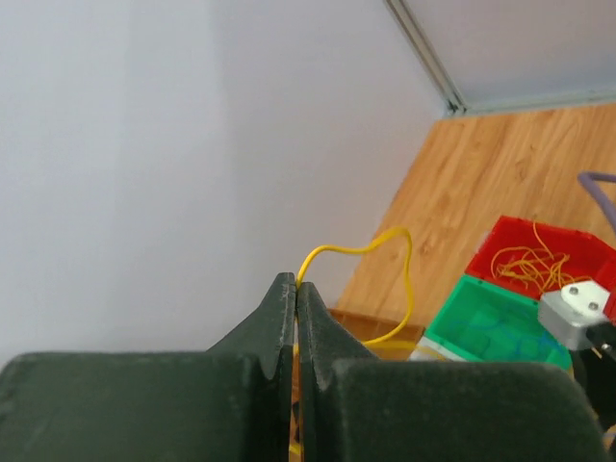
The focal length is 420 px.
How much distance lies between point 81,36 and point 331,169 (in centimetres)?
50.2

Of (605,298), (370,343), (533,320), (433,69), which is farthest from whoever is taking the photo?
(433,69)

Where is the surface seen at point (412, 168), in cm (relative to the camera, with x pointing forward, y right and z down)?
(102.9, 25.6, -15.2)

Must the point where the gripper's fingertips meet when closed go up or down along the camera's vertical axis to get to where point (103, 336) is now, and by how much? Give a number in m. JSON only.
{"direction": "down", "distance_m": 0.146}

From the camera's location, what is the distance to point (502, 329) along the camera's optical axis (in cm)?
66.7

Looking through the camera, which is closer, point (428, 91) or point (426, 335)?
point (426, 335)

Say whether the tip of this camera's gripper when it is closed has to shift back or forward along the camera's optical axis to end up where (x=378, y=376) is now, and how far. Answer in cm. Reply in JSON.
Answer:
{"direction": "back", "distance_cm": 11.6}

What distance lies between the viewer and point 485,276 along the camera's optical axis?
66.0cm

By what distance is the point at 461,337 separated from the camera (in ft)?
2.295

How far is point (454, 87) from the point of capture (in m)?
1.052

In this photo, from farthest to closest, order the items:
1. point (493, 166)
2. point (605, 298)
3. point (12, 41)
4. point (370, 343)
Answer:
point (493, 166) > point (370, 343) > point (12, 41) > point (605, 298)

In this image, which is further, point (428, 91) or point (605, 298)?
point (428, 91)

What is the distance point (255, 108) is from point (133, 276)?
1.191ft

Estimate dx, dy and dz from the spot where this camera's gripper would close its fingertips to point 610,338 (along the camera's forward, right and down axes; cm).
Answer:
(12.5, 20.3, 5.1)

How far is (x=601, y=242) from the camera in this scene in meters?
0.585

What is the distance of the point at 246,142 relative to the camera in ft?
2.480

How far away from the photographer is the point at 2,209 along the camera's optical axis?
0.544 m

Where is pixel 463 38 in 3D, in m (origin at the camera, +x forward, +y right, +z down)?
(0.920, 0.342, -0.422)

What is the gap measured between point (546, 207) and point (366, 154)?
0.375 m

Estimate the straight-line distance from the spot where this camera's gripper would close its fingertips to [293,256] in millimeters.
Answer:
703

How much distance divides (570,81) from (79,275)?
101.0cm

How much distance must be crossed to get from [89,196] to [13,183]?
0.314 feet

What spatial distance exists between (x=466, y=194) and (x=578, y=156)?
208 millimetres

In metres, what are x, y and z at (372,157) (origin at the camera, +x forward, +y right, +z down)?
(0.953, 0.147, -0.168)

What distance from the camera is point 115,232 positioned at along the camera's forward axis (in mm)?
636

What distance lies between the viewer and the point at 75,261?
0.606 metres

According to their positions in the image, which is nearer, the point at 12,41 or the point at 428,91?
the point at 12,41
